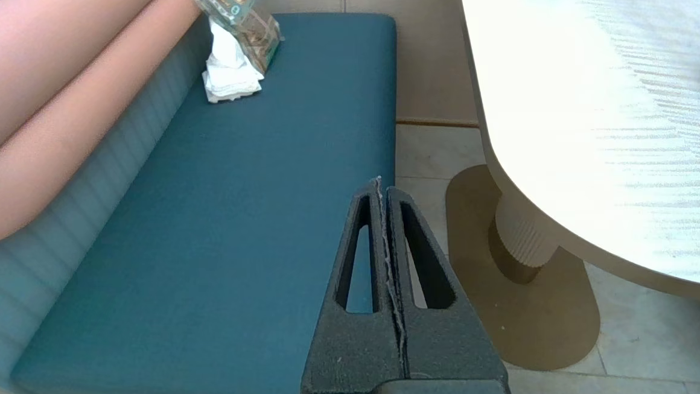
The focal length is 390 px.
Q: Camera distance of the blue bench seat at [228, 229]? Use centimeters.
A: 64.9 cm
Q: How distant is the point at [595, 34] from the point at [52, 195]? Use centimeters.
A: 76.9 cm
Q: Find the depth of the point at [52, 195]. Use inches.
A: 21.1 in
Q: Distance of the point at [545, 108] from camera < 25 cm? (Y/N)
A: N
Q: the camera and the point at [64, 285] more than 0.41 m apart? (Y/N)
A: Y
